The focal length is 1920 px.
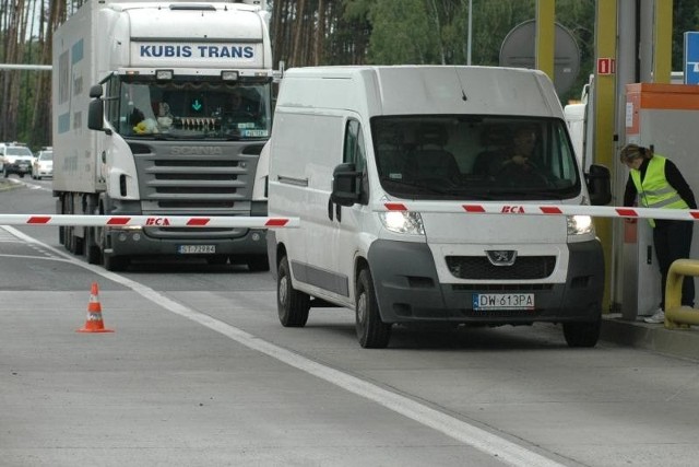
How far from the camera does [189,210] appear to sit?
2758 cm

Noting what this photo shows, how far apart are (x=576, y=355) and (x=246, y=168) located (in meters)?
12.6

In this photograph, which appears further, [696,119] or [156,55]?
[156,55]

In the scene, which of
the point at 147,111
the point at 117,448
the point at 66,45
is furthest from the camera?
the point at 66,45

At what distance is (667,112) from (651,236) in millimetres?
1106

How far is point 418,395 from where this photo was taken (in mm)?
12398

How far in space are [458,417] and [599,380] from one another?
2549mm

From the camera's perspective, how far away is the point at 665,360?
597 inches

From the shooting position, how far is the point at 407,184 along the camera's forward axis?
1577cm

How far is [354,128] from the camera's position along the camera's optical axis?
16.4m

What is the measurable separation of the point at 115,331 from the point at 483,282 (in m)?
3.96

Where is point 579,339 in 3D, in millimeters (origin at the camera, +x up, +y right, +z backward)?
(-892, 1935, -16188)

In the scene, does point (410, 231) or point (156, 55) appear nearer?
point (410, 231)

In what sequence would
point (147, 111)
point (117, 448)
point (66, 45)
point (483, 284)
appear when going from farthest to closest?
point (66, 45) > point (147, 111) > point (483, 284) > point (117, 448)

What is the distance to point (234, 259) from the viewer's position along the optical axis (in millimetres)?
29500

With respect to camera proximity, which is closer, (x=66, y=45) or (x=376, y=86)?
(x=376, y=86)

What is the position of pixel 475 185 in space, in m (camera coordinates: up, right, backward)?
(0.40, 1.04, -15.82)

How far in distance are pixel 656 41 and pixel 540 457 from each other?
8381 millimetres

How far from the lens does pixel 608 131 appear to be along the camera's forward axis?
58.3ft

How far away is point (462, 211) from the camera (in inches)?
601

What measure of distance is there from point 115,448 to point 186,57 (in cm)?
1781

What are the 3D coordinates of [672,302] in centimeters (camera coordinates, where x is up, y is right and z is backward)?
(-57, 269, -1605)

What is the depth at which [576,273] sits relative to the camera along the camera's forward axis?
15484mm
